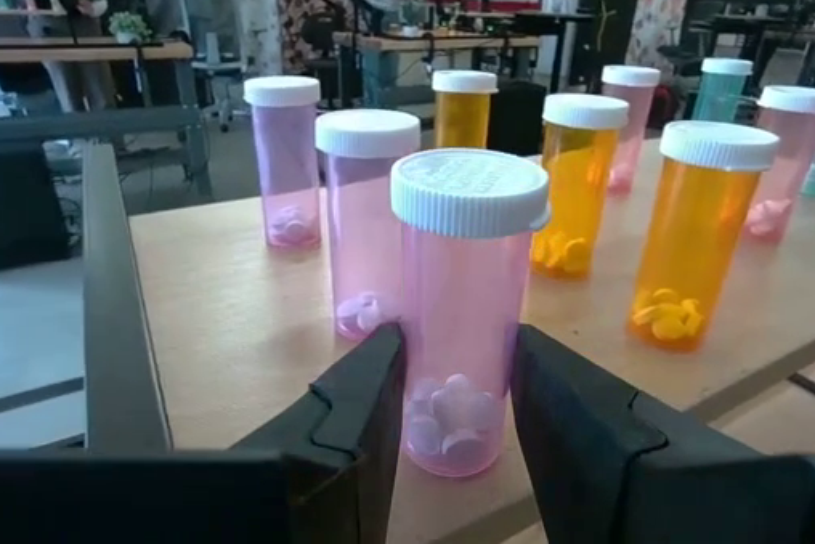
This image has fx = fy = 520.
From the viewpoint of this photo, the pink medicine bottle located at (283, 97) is 178 mm away.
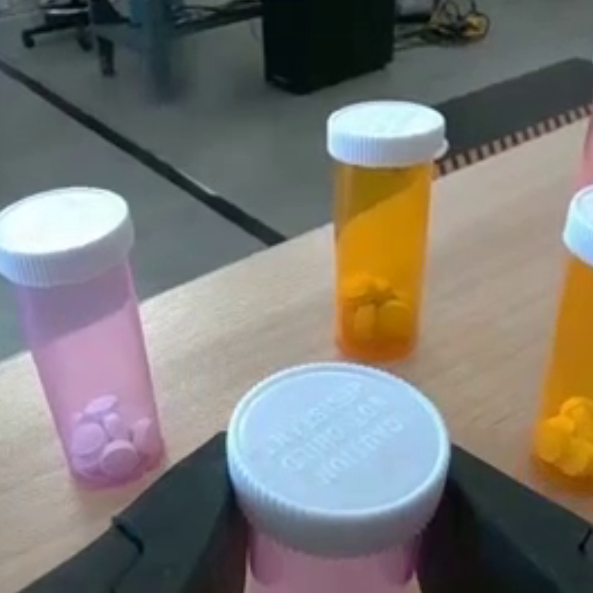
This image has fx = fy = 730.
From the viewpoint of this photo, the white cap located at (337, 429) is 89 mm away.
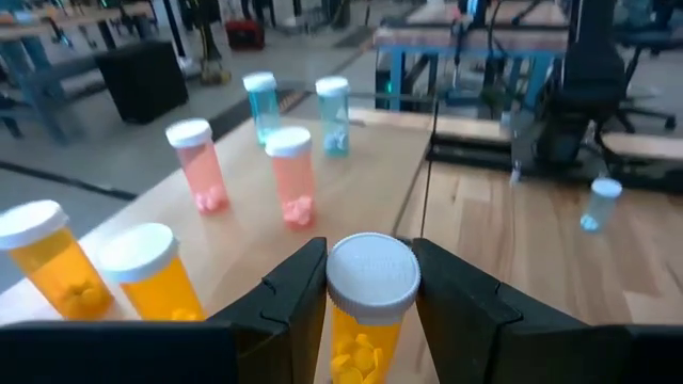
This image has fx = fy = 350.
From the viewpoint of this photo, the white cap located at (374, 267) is 97 mm away.
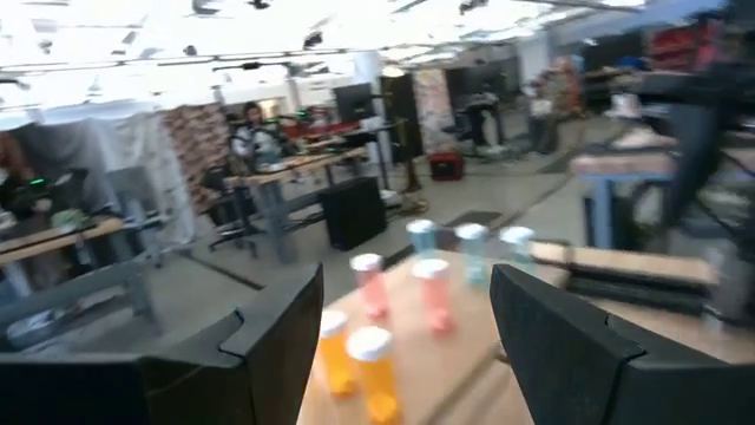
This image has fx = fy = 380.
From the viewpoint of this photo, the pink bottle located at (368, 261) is 378 mm away.
